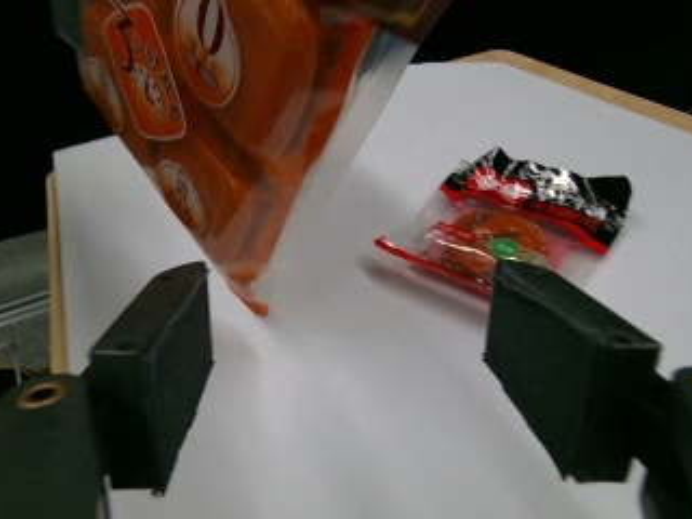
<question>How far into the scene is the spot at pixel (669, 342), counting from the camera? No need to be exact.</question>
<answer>It's roughly 25 cm from the lens.</answer>
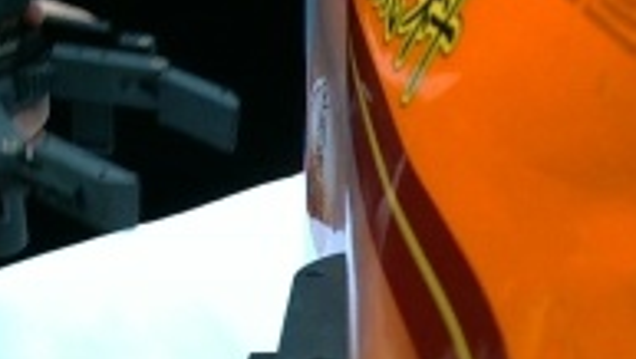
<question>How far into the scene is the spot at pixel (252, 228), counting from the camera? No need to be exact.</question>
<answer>It's roughly 57 cm from the lens.</answer>
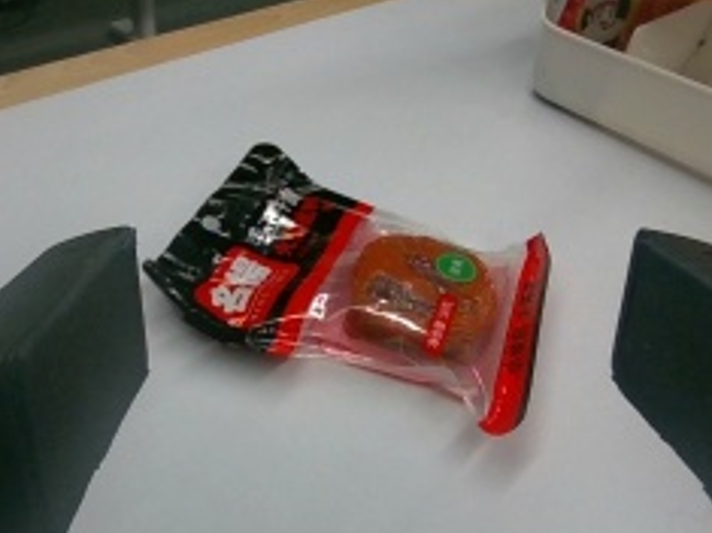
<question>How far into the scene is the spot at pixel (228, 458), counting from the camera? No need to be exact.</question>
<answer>It's roughly 21 cm from the lens.</answer>
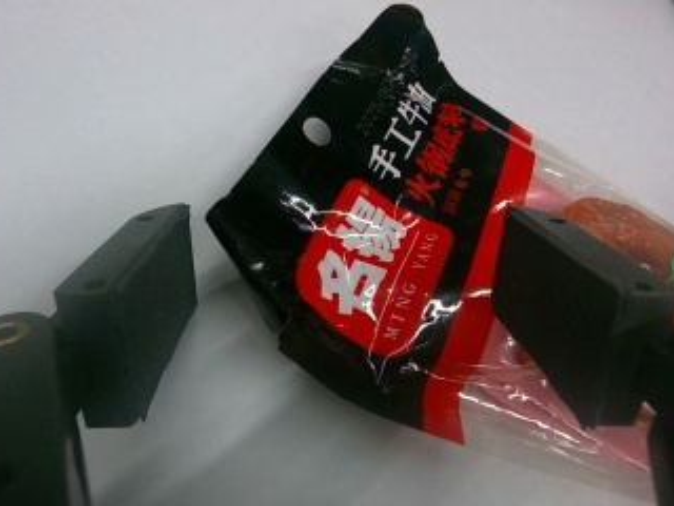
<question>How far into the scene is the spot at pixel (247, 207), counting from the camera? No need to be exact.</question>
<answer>It's roughly 10 cm from the lens.</answer>
